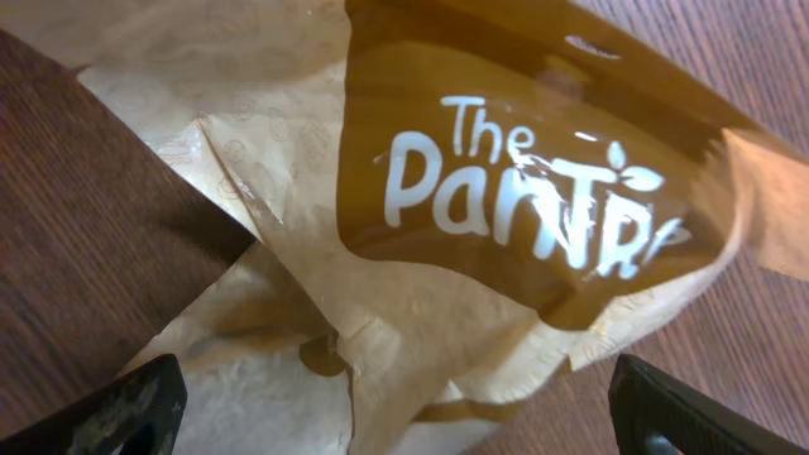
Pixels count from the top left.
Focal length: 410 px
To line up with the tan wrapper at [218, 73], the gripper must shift left.
